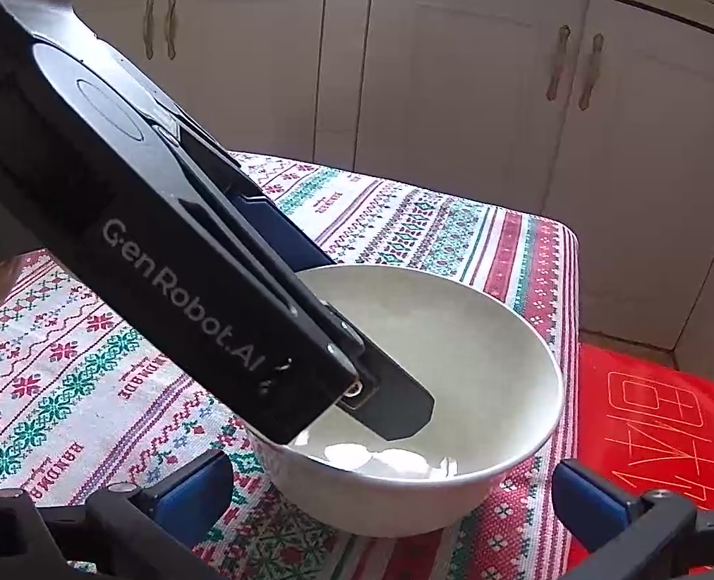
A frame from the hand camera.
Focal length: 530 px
If I'm looking through this camera, how far away is point (574,270)? Say it as you would aloud.
thirty-five centimetres
If I'm looking through this camera, how far away is point (531,575)? Say it as you would aloud.
fifteen centimetres
If I'm looking through this camera, how far away is point (446,202)? Say it as you would aloud.
forty-two centimetres
